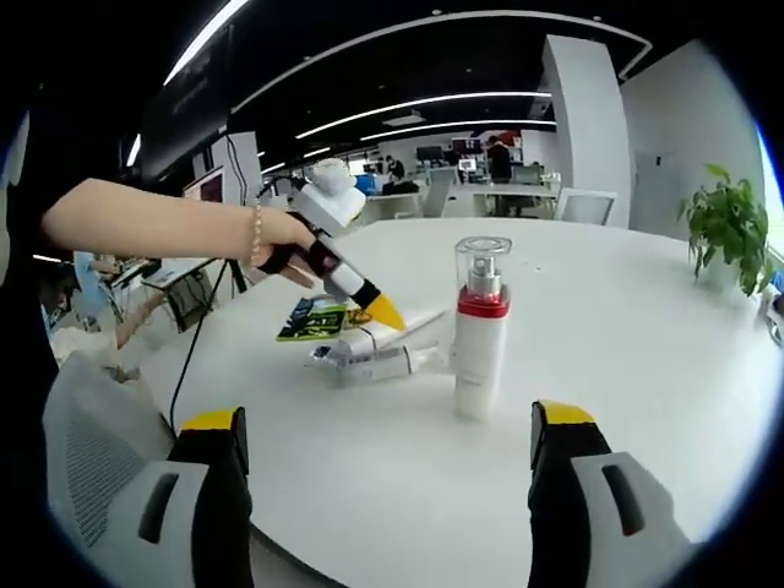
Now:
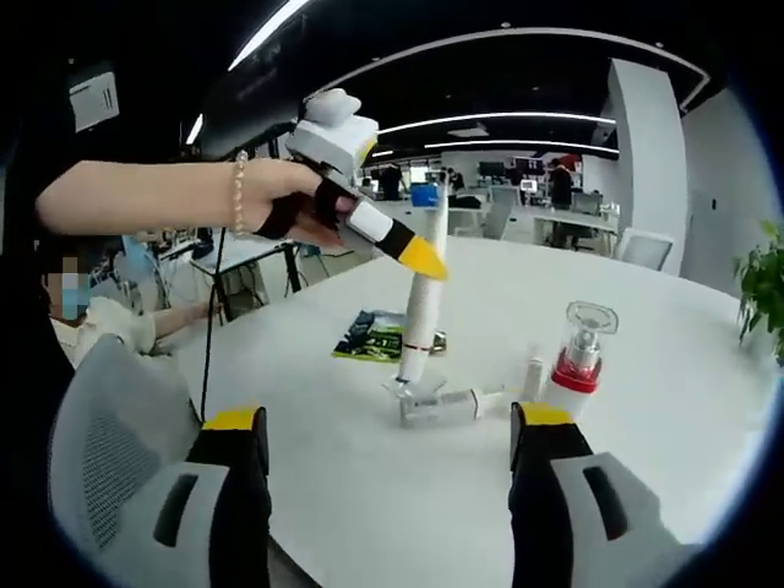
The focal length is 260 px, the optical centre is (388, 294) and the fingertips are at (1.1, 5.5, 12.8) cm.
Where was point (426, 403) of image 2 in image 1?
[360, 360]
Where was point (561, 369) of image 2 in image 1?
[465, 299]
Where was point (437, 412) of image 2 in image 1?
[371, 367]
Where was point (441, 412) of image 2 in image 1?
[375, 367]
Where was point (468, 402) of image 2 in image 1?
[400, 357]
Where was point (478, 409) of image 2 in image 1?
[411, 364]
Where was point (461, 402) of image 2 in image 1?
[393, 357]
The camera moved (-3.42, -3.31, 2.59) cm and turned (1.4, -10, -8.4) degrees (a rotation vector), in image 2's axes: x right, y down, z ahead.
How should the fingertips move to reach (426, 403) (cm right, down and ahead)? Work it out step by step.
In image 1: (360, 360)
Lens distortion: too large to triangulate
Depth ≈ 26.1 cm
Right of the camera ≈ 4.1 cm
Down from the camera ≈ 11.7 cm
From the fingertips = (right, down, depth) - fingertips = (4.1, 11.7, 26.1) - (1.1, 5.5, 12.8) = (3.0, 6.2, 13.3) cm
Between the fingers? no
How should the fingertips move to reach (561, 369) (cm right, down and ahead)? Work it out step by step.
In image 1: (465, 299)
Lens distortion: too large to triangulate
Depth ≈ 14.3 cm
Right of the camera ≈ 11.8 cm
Down from the camera ≈ 5.1 cm
From the fingertips = (right, down, depth) - fingertips = (11.8, 5.1, 14.3) - (1.1, 5.5, 12.8) = (10.7, -0.4, 1.5) cm
Between the fingers? no
